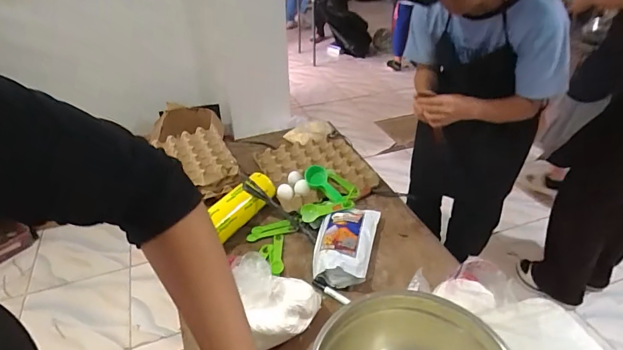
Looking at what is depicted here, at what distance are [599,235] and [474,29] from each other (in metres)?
0.990

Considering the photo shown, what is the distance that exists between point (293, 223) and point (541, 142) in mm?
1664

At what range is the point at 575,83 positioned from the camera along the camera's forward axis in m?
1.743

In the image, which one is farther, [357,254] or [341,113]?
[341,113]

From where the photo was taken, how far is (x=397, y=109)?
2.850 m

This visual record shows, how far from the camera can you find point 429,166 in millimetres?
1340

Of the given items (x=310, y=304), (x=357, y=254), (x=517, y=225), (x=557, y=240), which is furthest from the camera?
(x=517, y=225)

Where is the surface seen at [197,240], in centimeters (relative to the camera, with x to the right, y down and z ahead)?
(-9.6, 5.5, 33.1)

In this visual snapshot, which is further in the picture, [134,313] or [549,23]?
[134,313]

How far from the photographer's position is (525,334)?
0.655m

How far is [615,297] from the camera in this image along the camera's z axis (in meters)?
1.524

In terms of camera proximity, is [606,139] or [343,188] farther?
[606,139]

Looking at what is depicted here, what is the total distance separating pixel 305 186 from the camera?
3.441ft

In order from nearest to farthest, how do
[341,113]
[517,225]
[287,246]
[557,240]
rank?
[287,246] < [557,240] < [517,225] < [341,113]

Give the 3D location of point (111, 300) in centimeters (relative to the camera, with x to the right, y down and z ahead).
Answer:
(-76.3, 47.9, 150.4)

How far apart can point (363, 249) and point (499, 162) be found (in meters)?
0.671

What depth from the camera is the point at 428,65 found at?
4.050 feet

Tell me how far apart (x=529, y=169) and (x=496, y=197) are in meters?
1.099

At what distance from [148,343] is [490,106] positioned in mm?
1331

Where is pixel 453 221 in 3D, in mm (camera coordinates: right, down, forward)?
(534, 175, 1479)

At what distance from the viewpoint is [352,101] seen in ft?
9.403

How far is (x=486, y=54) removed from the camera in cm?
101.2

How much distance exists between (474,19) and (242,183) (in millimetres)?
708
